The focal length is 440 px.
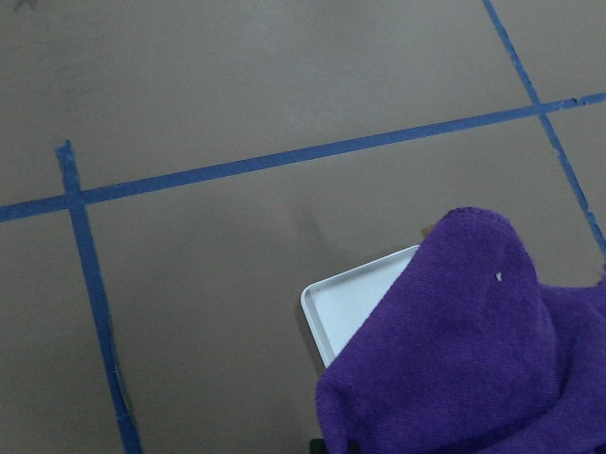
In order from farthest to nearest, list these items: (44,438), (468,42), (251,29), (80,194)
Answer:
(468,42) → (251,29) → (80,194) → (44,438)

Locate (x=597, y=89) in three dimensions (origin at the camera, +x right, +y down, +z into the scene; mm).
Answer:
(297, -142, 441)

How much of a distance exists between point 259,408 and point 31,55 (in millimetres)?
285

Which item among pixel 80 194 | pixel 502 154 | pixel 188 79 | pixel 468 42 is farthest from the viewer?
pixel 468 42

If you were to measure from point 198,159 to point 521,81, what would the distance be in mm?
312

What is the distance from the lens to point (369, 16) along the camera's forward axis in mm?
392

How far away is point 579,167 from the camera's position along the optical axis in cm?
40.5

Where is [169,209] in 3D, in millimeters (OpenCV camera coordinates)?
(-91, -14, 299)

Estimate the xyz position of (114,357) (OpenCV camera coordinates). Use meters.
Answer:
(-0.114, 0.078, 0.266)

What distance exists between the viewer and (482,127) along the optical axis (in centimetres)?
38.8

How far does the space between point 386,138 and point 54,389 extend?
0.290 meters

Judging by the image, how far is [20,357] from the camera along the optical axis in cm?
25.4

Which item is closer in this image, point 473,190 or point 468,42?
point 473,190

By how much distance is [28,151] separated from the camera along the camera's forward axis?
286mm

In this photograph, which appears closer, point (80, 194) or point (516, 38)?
point (80, 194)

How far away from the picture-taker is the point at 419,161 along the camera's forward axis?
362 mm

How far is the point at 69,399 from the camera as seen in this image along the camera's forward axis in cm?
25.5

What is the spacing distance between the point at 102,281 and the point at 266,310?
0.346 feet

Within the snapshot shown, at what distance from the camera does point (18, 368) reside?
25.3 cm

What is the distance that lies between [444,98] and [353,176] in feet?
0.396

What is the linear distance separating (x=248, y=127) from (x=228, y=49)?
2.67 inches

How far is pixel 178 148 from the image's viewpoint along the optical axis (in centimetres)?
31.3
